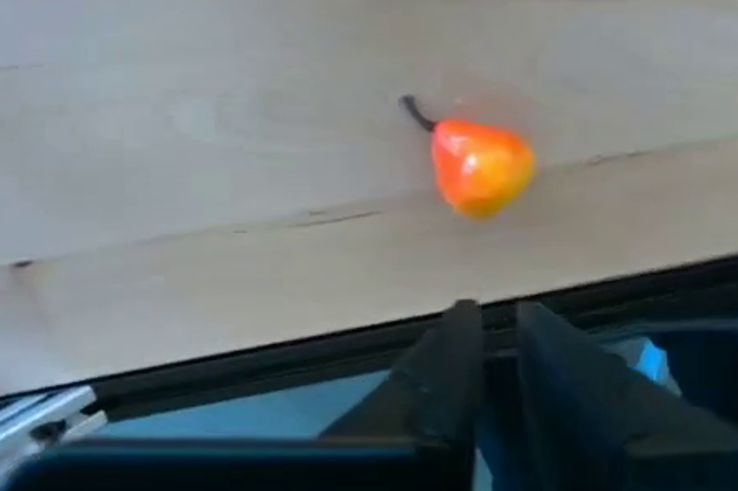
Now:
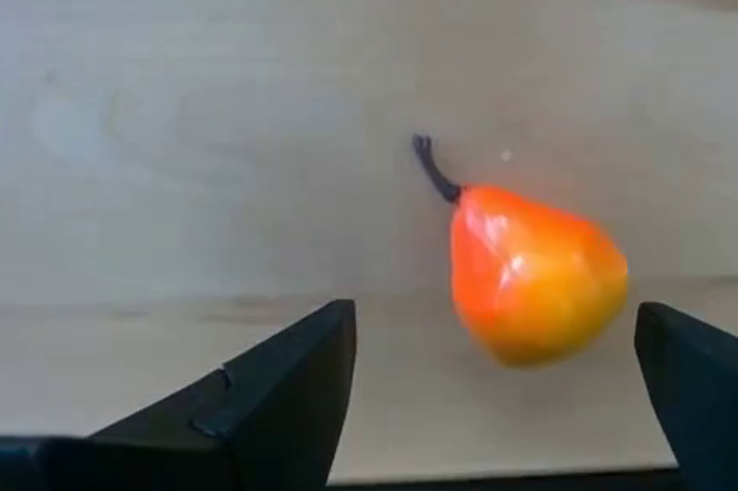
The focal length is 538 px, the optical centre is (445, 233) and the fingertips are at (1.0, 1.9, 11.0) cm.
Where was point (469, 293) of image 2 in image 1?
[446, 181]
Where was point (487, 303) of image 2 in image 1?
[457, 184]
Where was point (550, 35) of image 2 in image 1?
[470, 26]
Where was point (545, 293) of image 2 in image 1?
[490, 172]
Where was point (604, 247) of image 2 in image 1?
[520, 143]
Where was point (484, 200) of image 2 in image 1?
[449, 128]
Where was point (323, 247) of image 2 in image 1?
[355, 170]
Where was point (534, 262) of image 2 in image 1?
[481, 157]
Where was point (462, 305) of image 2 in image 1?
[444, 188]
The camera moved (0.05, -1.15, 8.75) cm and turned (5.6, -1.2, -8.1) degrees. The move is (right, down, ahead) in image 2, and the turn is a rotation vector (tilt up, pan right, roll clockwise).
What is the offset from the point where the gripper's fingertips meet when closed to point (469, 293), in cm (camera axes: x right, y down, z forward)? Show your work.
Same point in image 1: (446, 181)
Lens distortion: small
Without the rotation = (446, 181) rotated by (-5.6, 1.2, 8.1) degrees = (461, 235)
Disparity in y = 235 − 293 = -58 px
Pixels from centre = 235 − 233 = 2 px
Depth = (focal length × move down − pixels from centre × move ahead) ÷ disparity = (538 × (-1.15) − 2 × 8.75) ÷ (-58) = (-618.7 − 17.5) ÷ (-58) = -636.2 ÷ (-58) = 11.0 cm
Right of the camera = (x − centre x) × depth ÷ focal length = (469 − 445) × 11.0 ÷ 538 = 0.5 cm
Down from the camera = (y − centre y) × depth ÷ focal length = (293 − 233) × 11.0 ÷ 538 = 1.2 cm
Offset = (right, down, depth) − fingertips = (0.5, 1.2, 11.0) − (1.0, 1.9, 11.0) = (-0.5, -0.7, 0.0) cm
Between the fingers? yes
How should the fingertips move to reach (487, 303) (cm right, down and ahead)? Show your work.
Same point in image 1: (457, 184)
Lens distortion: small
Without the rotation = (457, 184) rotated by (-5.6, 1.2, 8.1) degrees = (471, 239)
Disparity in y = 239 − 303 = -64 px
Pixels from centre = 239 − 233 = 6 px
Depth = (focal length × move down − pixels from centre × move ahead) ÷ disparity = (538 × (-1.15) − 6 × 8.75) ÷ (-64) = (-618.7 − 52.5) ÷ (-64) = -671.2 ÷ (-64) = 10.5 cm
Right of the camera = (x − centre x) × depth ÷ focal length = (487 − 445) × 10.5 ÷ 538 = 0.8 cm
Down from the camera = (y − centre y) × depth ÷ focal length = (303 − 233) × 10.5 ÷ 538 = 1.4 cm
Offset = (right, down, depth) − fingertips = (0.8, 1.4, 10.5) − (1.0, 1.9, 11.0) = (-0.2, -0.5, -0.5) cm
Between the fingers? yes
